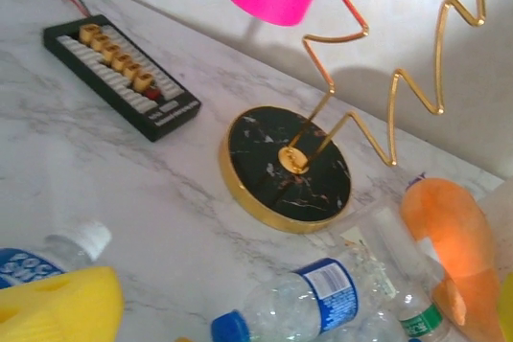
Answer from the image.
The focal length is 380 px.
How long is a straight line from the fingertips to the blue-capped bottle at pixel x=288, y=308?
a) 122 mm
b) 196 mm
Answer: b)
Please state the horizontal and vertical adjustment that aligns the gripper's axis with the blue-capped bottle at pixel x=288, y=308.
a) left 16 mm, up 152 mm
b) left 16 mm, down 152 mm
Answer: b)
